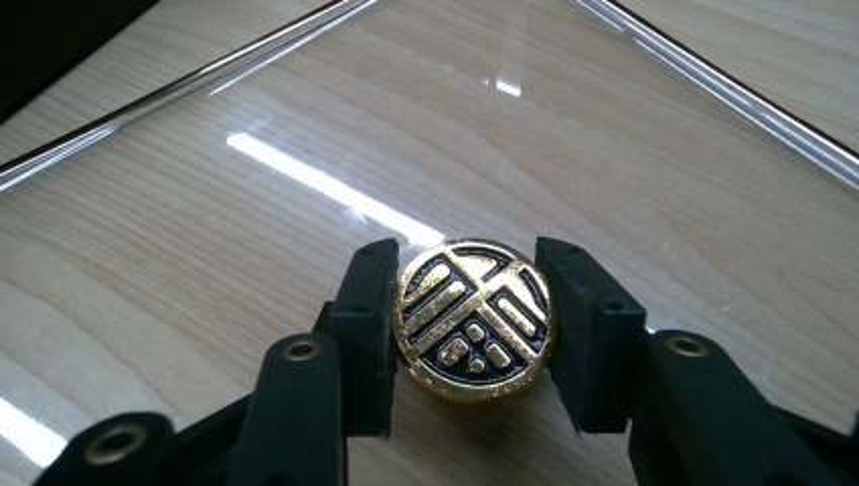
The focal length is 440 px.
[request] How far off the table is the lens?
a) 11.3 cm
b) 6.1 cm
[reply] a
